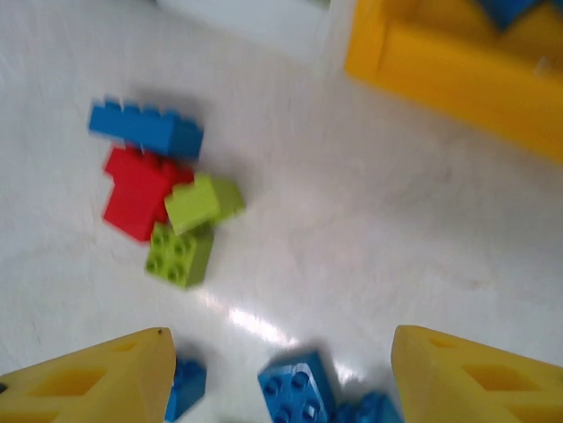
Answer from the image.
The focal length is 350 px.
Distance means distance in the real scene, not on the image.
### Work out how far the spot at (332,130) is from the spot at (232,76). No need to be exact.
around 7 cm

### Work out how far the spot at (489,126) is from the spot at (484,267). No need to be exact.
around 7 cm

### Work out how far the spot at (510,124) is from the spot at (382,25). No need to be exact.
around 6 cm

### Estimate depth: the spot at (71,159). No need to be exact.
around 26 cm

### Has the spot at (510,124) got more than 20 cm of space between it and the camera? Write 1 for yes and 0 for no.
0

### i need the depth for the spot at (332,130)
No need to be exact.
around 20 cm

